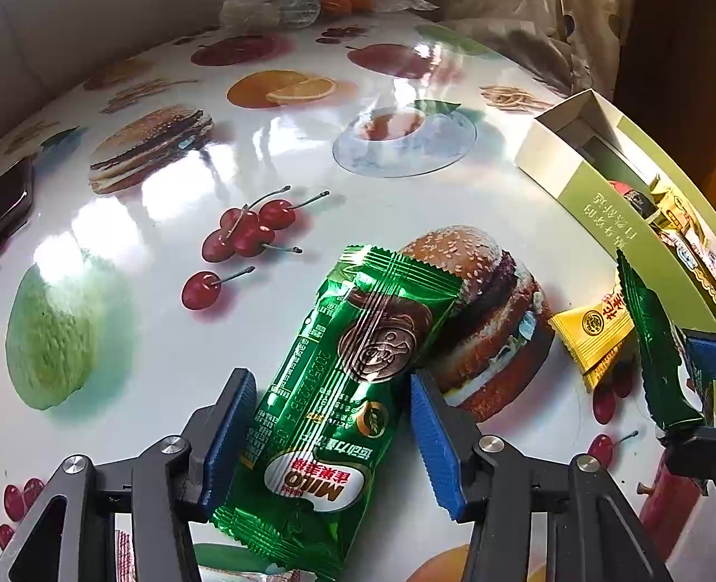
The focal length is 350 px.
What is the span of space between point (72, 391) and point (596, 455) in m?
0.235

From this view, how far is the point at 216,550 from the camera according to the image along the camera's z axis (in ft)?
0.293

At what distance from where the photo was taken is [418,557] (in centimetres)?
9.6

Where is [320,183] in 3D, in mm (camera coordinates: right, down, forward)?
(-19, -55, 172)

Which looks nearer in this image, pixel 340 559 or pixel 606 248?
pixel 340 559

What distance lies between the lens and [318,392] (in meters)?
0.102

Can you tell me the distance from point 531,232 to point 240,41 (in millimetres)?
321

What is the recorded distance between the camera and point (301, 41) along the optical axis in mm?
270

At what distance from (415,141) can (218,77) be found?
0.564 feet

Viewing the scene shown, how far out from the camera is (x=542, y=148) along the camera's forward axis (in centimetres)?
17.0

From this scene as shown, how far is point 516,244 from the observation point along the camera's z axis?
6.51 inches

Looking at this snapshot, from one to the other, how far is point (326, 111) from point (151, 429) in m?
0.206

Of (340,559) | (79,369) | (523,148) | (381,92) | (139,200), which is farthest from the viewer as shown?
(381,92)

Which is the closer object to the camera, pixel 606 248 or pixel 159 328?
pixel 159 328

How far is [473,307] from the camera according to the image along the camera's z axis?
14.5 cm

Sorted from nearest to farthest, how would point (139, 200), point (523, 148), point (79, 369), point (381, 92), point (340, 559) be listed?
point (340, 559)
point (79, 369)
point (139, 200)
point (523, 148)
point (381, 92)

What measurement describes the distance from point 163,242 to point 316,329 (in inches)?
3.75

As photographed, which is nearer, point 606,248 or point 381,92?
point 606,248

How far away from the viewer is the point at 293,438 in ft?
0.314

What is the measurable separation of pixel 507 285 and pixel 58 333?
0.217 meters

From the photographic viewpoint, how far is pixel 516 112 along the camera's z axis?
0.234m

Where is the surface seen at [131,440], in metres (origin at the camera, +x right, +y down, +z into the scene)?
(-0.087, 0.059, 0.104)

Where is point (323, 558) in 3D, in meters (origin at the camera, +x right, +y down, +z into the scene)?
(-0.008, 0.081, 0.082)
